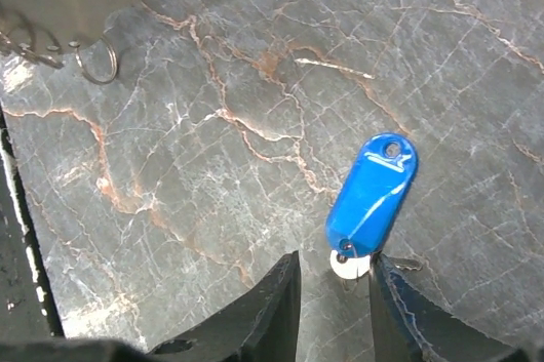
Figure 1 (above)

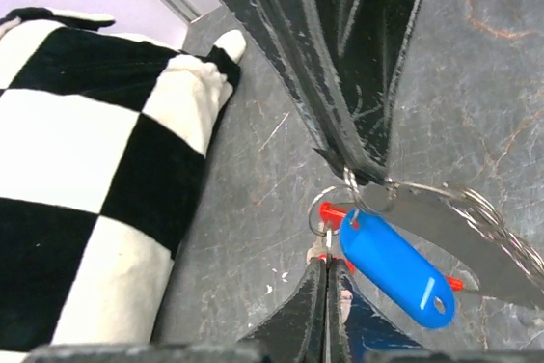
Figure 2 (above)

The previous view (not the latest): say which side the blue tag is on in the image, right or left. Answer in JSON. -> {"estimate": "right"}
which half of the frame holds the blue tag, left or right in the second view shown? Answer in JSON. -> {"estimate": "right"}
